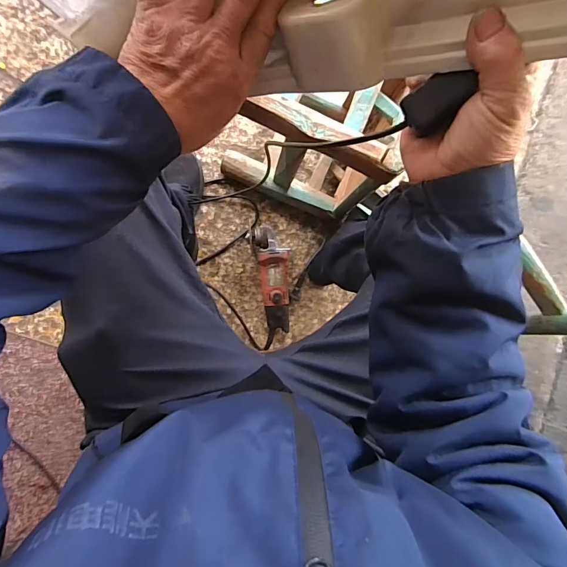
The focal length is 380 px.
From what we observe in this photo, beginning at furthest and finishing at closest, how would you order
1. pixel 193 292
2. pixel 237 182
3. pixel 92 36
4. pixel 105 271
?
1. pixel 237 182
2. pixel 193 292
3. pixel 105 271
4. pixel 92 36

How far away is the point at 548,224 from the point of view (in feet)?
3.20

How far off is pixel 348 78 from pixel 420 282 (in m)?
0.15

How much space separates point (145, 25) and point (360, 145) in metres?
0.37

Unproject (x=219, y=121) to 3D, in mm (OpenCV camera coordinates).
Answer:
(-49, -124, 291)

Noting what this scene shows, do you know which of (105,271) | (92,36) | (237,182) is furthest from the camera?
(237,182)

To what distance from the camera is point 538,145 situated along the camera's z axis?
105.3 centimetres

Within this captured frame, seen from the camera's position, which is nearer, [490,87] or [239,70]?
[490,87]

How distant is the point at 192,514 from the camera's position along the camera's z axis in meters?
0.17

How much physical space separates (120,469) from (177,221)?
0.36 meters

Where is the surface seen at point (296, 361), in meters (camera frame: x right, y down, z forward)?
(0.016, 0.103, 0.500)

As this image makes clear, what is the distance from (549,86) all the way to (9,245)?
1316 millimetres

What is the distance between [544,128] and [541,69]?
0.16 m

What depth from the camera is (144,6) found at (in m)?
0.24

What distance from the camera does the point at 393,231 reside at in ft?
0.94

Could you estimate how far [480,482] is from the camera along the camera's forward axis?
256 mm

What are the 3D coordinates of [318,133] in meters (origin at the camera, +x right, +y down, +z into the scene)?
(0.051, -0.221, 0.564)

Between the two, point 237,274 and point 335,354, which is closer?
point 335,354

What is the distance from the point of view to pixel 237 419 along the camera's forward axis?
226 millimetres

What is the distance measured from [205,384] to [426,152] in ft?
1.09

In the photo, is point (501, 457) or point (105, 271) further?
point (105, 271)

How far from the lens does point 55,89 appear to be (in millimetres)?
237

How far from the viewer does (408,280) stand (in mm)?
282
